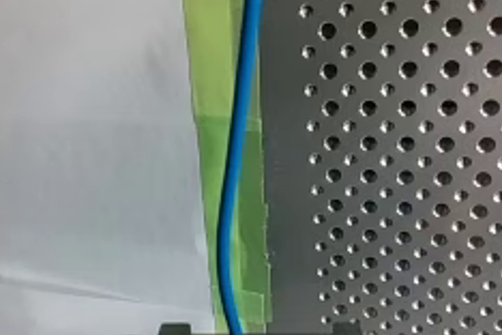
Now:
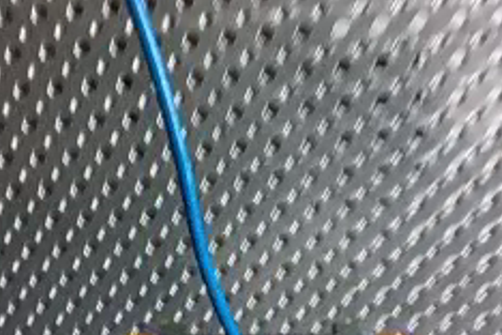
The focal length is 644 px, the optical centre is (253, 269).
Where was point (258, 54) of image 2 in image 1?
out of view
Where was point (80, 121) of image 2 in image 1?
out of view
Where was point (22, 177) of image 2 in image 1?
out of view
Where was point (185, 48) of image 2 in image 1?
out of view
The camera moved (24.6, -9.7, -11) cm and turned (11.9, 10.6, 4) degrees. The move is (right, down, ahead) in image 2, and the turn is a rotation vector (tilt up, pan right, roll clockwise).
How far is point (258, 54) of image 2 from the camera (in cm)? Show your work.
Same point in image 1: out of view, so can't triangulate
Estimated depth ≈ 34.8 cm
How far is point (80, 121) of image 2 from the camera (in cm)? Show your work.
Same point in image 1: out of view, so can't triangulate
Estimated depth ≈ 37.2 cm
